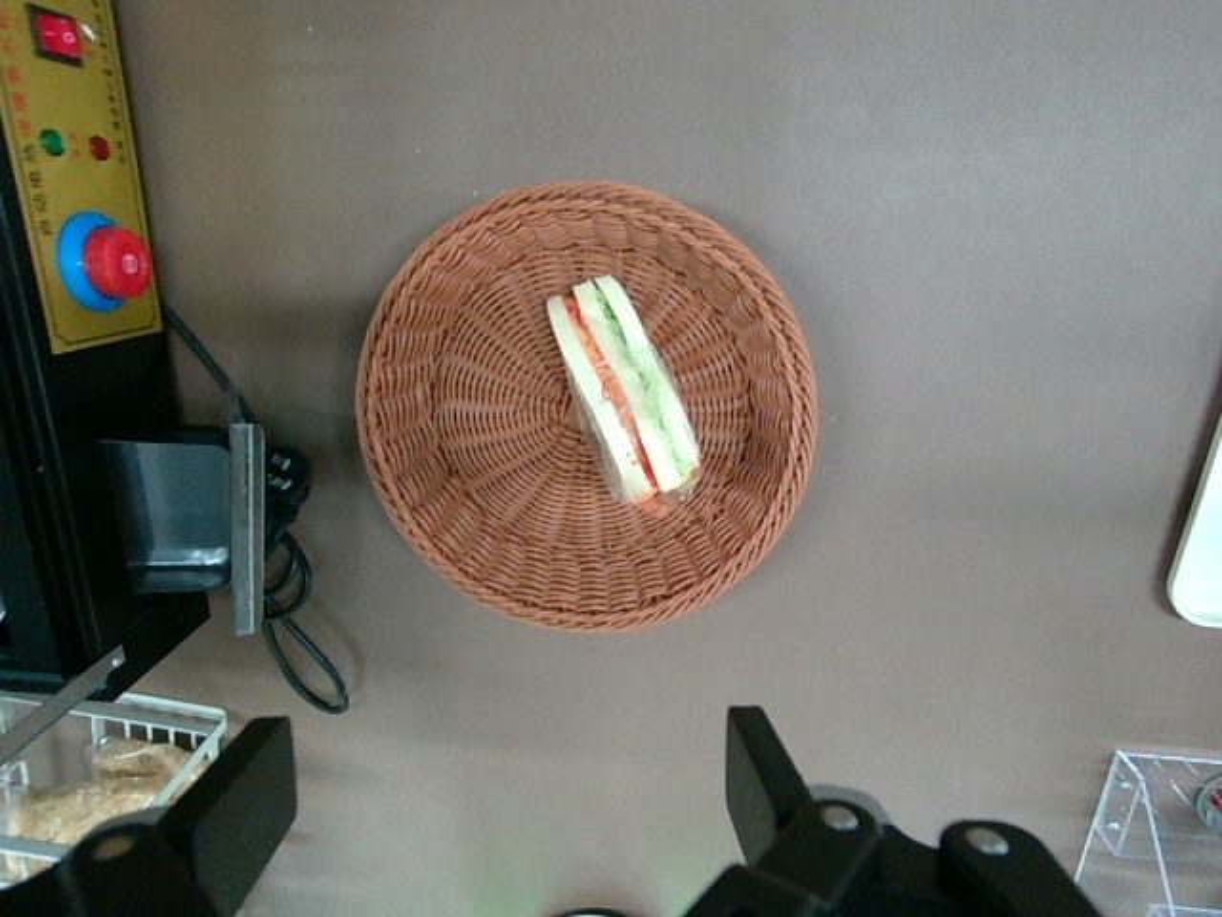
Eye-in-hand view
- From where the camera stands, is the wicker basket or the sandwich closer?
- The sandwich.
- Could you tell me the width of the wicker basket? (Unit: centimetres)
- 28.7 centimetres.
